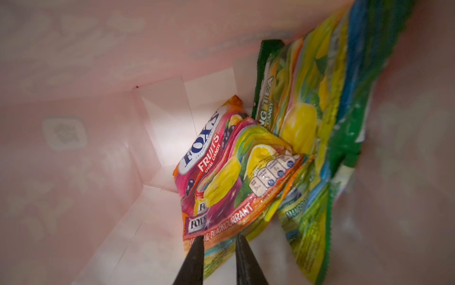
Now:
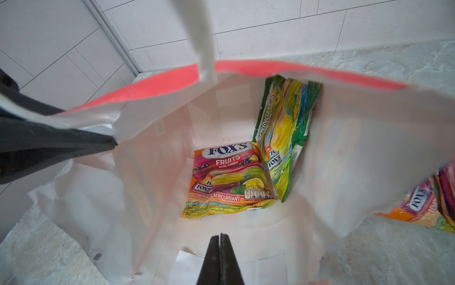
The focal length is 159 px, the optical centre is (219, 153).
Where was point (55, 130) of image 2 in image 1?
moved
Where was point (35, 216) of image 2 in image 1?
out of view
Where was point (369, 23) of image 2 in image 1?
out of view
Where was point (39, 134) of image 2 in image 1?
moved
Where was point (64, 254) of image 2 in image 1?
out of view
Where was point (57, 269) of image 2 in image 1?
out of view
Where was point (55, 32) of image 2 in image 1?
out of view
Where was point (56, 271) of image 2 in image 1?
out of view
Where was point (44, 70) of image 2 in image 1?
out of view
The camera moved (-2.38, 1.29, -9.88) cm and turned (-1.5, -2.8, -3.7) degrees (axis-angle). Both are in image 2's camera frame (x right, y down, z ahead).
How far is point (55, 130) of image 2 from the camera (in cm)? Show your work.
In image 1: it moved, so can't triangulate
Depth ≈ 9.0 cm
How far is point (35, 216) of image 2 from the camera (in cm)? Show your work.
In image 1: out of view, so can't triangulate
Depth ≈ 40.7 cm
